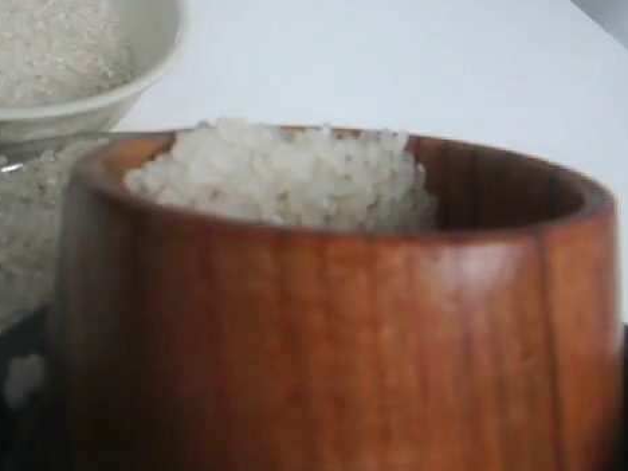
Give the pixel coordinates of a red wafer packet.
I can't spot any red wafer packet.
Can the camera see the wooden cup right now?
Yes
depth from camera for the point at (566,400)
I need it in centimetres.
Estimated at 7.4 cm.
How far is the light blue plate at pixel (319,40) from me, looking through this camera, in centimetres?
I can't answer that: there isn't a light blue plate in the photo.
